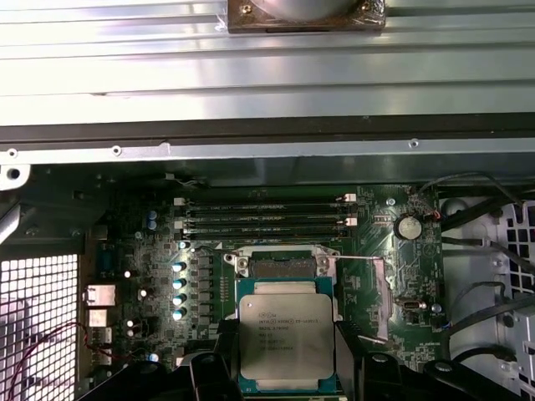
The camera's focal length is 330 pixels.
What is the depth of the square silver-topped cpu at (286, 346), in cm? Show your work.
Actual size ≈ 3.8 cm
Endpoints: (286, 294), (286, 380)
Size in pixels = 380 - 294 = 86 px
Depth = focal length · actual size / size in pixels = 330 · 3.8 / 86 = 14.6 cm
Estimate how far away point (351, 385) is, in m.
0.113
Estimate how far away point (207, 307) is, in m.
0.286
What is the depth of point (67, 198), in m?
0.208
